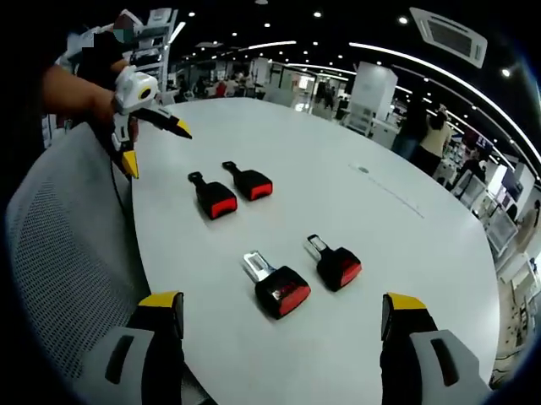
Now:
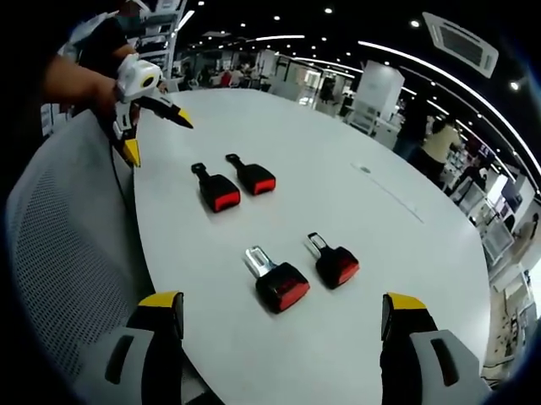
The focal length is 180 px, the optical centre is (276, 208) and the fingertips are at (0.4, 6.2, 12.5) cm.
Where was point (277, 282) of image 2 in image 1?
[276, 286]
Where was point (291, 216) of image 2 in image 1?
[289, 219]
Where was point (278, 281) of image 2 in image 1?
[277, 285]
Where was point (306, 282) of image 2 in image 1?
[306, 285]
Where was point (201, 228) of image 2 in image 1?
[199, 236]
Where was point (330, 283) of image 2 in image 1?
[332, 285]
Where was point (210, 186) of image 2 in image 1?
[207, 194]
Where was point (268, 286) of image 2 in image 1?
[267, 290]
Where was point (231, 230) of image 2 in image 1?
[229, 237]
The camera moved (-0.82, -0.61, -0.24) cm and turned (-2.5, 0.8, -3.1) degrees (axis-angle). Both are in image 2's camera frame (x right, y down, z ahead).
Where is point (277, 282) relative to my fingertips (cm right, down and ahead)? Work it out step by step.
Match in image 1: (276, 286)
Lens distortion: small
Without the rotation = (276, 286) rotated by (2.5, -0.8, 3.1) degrees = (270, 277)
Shift in x = 270 − 277 = -7 px, too small to triangulate
Depth by eye ≈ 19.1 cm
Right of the camera ≈ 0.1 cm
Down from the camera ≈ 8.3 cm
From the fingertips = (right, down, depth) − fingertips = (0.1, 8.3, 19.1) − (0.4, 6.2, 12.5) = (-0.3, 2.1, 6.6) cm
If I closed now, would that point be between the fingertips? no
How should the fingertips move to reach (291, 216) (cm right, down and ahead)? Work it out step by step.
Match in image 1: (289, 219)
Lens distortion: small
Without the rotation = (289, 219) rotated by (2.5, -0.8, 3.1) degrees = (286, 212)
Shift in x = 286 − 291 = -5 px, too small to triangulate
Depth by eye ≈ 31.5 cm
Right of the camera = (x − centre x) × depth / focal length = (291 − 276) × 31.5 / 180 = 2.6 cm
Down from the camera = (y − centre y) × depth / focal length = (216 − 208) × 31.5 / 180 = 1.4 cm
From the fingertips = (right, down, depth) − fingertips = (2.6, 1.4, 31.5) − (0.4, 6.2, 12.5) = (2.2, -4.8, 19.0) cm
If I closed now, would that point be between the fingertips? no
